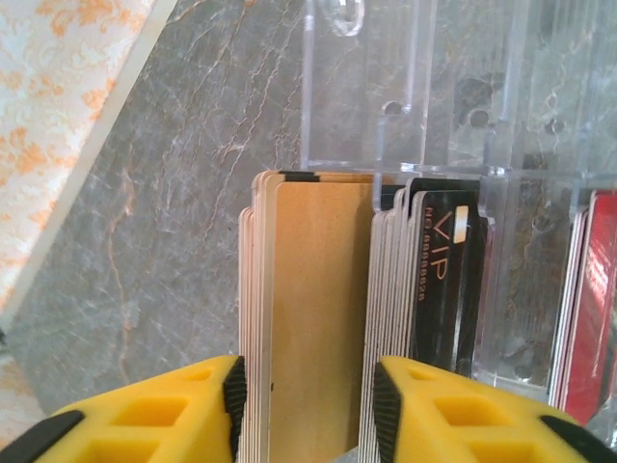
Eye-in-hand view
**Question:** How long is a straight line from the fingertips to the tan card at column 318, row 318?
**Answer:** 15 millimeters

